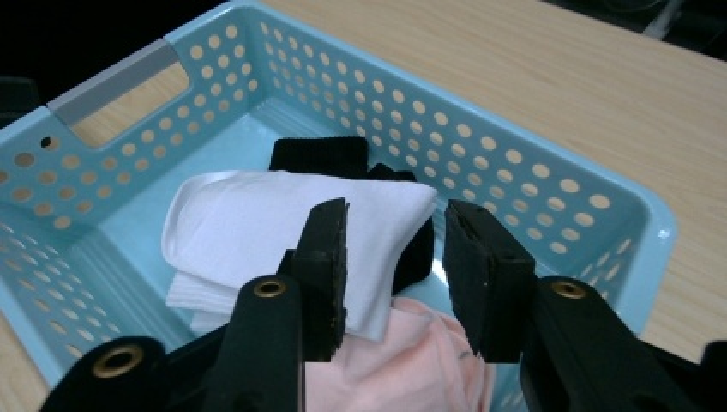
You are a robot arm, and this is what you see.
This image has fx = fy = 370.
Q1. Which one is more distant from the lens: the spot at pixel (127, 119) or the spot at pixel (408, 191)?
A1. Seen from the camera, of the spot at pixel (127, 119) and the spot at pixel (408, 191) the further one is the spot at pixel (127, 119).

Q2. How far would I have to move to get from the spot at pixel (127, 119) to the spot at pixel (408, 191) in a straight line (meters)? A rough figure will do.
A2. The real-world distance between the spot at pixel (127, 119) and the spot at pixel (408, 191) is approximately 0.27 m.

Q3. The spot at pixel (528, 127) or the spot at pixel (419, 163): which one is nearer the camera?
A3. Between the spot at pixel (528, 127) and the spot at pixel (419, 163), the one that comes first in depth is the spot at pixel (419, 163).

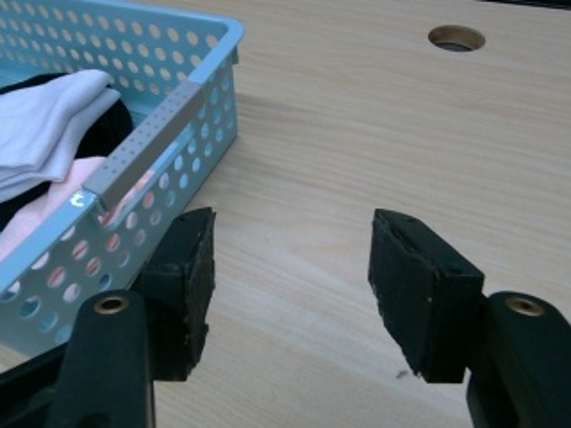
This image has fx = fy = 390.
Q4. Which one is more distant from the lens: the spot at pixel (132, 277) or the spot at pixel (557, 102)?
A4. Seen from the camera, of the spot at pixel (132, 277) and the spot at pixel (557, 102) the further one is the spot at pixel (557, 102).

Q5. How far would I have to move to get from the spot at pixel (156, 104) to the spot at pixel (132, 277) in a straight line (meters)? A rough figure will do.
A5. The real-world distance between the spot at pixel (156, 104) and the spot at pixel (132, 277) is approximately 0.15 m.

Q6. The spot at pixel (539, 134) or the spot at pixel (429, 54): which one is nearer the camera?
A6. Between the spot at pixel (539, 134) and the spot at pixel (429, 54), the one that comes first in depth is the spot at pixel (539, 134).

